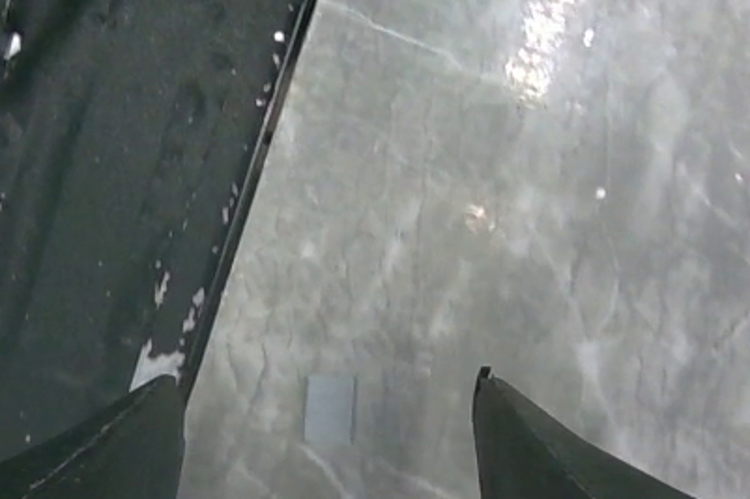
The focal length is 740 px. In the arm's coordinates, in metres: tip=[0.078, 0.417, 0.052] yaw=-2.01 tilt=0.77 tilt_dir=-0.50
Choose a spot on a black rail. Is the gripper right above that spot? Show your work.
Black rail: at (79, 142)
Going straight down, the gripper lands at: (324, 365)
Gap right in the image ≈ -0.057 m
Gap up in the image ≈ 0.054 m
Image right, in the arm's axes = (cos(yaw), sin(yaw)) = (cos(-2.01), sin(-2.01)) = (-0.425, -0.905)
Image up, in the arm's axes = (-sin(yaw), cos(yaw)) = (0.905, -0.425)
Move = gap right * image right + gap up * image up = -0.057 * (-0.425, -0.905) + 0.054 * (0.905, -0.425) = (0.073, 0.029) m
Goal = tip + move = (0.078, 0.417) + (0.073, 0.029) = (0.151, 0.446) m
Length of the move = sqrt(0.073^2 + 0.029^2) = 0.079 m
Lined up (within 0.02 m)? 0.079 >= 0.02, so no
